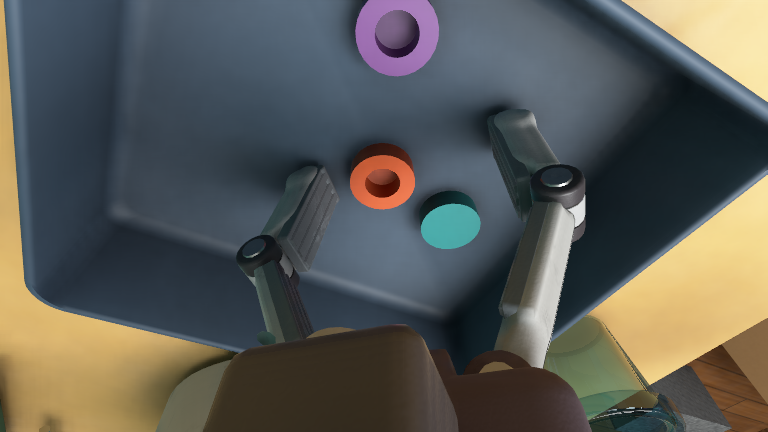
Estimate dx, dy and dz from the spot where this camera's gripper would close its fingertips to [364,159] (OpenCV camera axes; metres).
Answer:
(-0.013, -0.006, 0.001)

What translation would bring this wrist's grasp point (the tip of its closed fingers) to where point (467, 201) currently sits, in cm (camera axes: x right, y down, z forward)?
(2.4, 0.7, 1.6)

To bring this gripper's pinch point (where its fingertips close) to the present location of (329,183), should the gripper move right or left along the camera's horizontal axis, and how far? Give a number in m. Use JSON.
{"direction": "left", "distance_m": 0.025}

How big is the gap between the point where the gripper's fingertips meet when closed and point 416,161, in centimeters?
1.5

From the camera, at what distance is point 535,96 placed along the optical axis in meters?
0.127

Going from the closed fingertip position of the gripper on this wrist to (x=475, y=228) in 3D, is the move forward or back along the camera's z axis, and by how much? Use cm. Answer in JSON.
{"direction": "forward", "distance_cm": 2.0}

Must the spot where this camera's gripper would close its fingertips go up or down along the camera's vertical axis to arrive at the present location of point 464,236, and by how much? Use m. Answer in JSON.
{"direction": "down", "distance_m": 0.020}

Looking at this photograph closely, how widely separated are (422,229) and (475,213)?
0.020 meters

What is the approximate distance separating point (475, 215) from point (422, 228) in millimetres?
20

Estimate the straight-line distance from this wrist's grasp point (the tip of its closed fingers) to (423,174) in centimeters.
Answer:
1.8

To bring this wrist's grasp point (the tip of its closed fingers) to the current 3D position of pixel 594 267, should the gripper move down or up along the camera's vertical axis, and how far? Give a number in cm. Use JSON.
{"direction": "down", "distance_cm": 2.9}

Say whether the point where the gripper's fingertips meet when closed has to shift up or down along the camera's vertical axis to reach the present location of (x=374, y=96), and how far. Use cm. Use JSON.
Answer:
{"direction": "up", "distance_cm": 2.5}

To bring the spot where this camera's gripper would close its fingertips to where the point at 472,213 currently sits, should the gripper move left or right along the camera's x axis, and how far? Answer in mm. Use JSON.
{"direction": "right", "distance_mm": 26}

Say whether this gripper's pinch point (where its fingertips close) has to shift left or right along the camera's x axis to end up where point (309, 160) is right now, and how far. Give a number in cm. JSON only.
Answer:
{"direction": "left", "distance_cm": 3.2}

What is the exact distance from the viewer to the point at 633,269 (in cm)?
11.8

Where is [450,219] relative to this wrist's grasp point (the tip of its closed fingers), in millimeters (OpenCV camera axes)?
(18, 13, 17)

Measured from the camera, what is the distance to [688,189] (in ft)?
0.363

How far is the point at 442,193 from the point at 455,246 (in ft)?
0.073

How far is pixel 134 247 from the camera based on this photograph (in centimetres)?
14.7

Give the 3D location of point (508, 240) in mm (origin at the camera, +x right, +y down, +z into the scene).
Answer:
(51, 10, 165)
